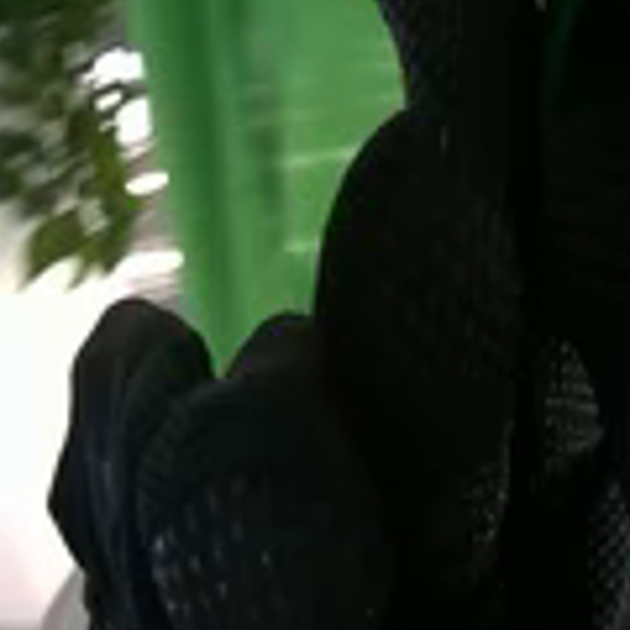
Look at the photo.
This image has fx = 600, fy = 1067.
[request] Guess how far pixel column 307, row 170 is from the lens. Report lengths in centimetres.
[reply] About 142.8 cm.
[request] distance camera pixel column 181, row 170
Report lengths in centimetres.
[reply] About 150.9 cm.
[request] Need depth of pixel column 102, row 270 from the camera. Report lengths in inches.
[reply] About 133.1 in.
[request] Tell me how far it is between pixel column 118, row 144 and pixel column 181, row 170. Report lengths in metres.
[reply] About 1.964 m.
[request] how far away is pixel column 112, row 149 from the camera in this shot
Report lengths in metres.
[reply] About 3.312 m.
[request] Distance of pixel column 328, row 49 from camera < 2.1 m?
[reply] Yes.
